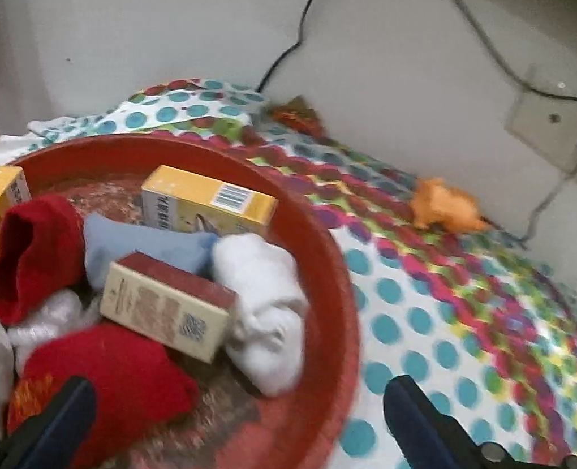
(1) depth from camera for pixel 259,413
(Unit: cm) Just the number.
Solution: 17.5
(2) Pixel 465,317: how much farther than pixel 420,356, in cm? Just the number.
Solution: 3.5
(3) Is the separation between pixel 239,81 and the camera under 21 cm?
Solution: No
(4) does pixel 273,61 sit further than 30 cm away from the lens
Solution: Yes
(5) how far between pixel 420,356 and pixel 239,81
(Unit: cm) Just the number.
Solution: 38.8
(6) Pixel 227,97 is less than 90 cm from camera, true?
Solution: Yes
(7) What distance separates pixel 68,13 from the camera, in cm? Just the number.
Solution: 45.5
(8) Give me the direct distance from pixel 227,97 to pixel 259,413. (Unit: cm) Just the number.
Solution: 35.4
